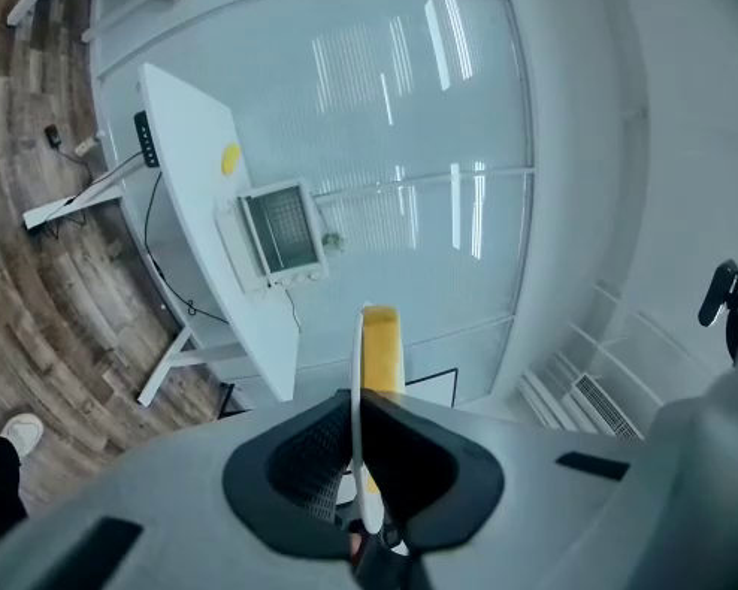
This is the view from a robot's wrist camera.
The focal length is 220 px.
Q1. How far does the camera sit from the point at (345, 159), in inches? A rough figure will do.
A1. 39

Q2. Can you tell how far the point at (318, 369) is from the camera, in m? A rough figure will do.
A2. 1.65

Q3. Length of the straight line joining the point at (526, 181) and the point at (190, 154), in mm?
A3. 1774

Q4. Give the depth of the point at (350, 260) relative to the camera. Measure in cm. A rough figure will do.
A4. 127

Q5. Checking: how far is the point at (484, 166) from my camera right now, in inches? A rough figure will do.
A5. 45

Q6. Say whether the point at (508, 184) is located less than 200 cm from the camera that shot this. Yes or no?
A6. Yes

